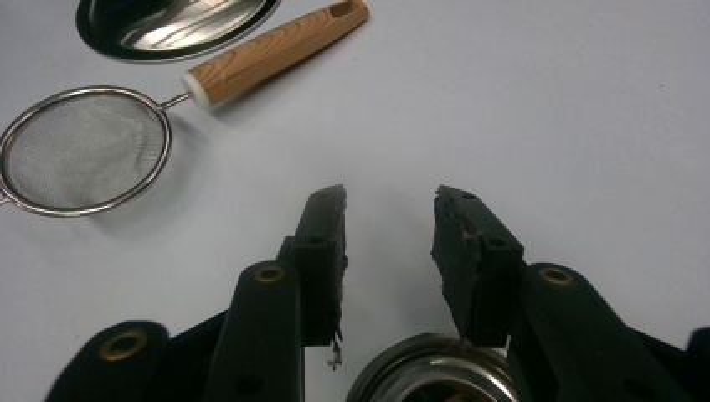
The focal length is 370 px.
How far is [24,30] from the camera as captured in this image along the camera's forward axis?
25.1 centimetres

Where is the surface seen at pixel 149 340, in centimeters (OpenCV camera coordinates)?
(-3.3, 2.3, 5.8)

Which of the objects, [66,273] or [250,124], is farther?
[250,124]

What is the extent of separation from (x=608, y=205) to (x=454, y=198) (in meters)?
0.114

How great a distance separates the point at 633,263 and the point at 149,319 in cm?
20.2

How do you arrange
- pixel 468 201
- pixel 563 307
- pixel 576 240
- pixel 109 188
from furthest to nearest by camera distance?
pixel 109 188 > pixel 576 240 > pixel 468 201 > pixel 563 307

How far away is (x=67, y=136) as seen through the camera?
0.198 m

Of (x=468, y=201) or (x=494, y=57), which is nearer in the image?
(x=468, y=201)

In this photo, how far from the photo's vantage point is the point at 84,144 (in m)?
0.195

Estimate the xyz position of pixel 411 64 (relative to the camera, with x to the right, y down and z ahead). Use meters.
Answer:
(0.034, -0.080, 0.215)

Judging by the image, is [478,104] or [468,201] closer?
[468,201]

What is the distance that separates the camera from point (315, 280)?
0.253 ft

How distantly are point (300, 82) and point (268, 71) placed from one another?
21mm

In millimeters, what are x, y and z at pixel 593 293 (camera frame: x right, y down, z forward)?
(43, 17, 66)

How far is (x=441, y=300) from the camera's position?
0.483 feet

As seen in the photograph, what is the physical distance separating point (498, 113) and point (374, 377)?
0.146 m

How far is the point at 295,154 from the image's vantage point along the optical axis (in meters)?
0.187

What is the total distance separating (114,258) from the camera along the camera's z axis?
16.4cm

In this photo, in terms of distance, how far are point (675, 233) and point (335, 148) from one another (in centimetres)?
15.7

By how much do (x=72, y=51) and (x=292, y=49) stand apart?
0.511 feet

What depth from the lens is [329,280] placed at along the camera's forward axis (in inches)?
3.05

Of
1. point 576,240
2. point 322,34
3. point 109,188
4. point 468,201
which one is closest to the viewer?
point 468,201

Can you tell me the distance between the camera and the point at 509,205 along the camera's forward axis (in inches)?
6.56
